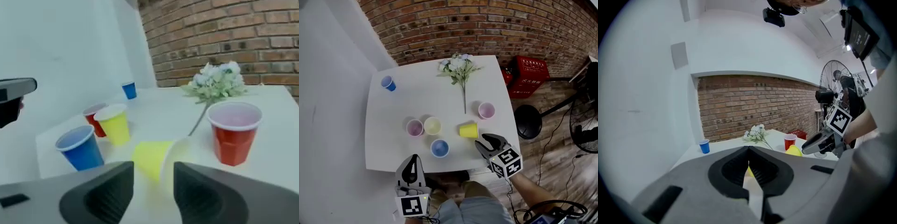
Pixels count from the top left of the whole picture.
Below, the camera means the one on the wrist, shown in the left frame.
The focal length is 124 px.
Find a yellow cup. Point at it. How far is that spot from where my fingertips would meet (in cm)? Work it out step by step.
Where the fingertips would meet: at (146, 159), depth ≈ 10.7 cm
Yellow cup: at (117, 124), depth ≈ 24.3 cm
Ahead = object depth - fingertip depth = 24.3 - 10.7 = 13.6 cm
Right of the fingertips ≈ -6.9 cm
Down from the fingertips ≈ -0.5 cm
Distance = √(ahead² + right² + down²) = √(13.6² + (-6.9)² + (-0.5)²) = 15.3 cm
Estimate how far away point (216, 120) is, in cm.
16.2
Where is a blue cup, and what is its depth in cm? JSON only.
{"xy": [80, 149], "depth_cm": 16.4}
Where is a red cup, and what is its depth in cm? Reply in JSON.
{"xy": [235, 131], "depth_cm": 12.3}
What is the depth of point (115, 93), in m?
0.845
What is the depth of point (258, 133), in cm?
18.8
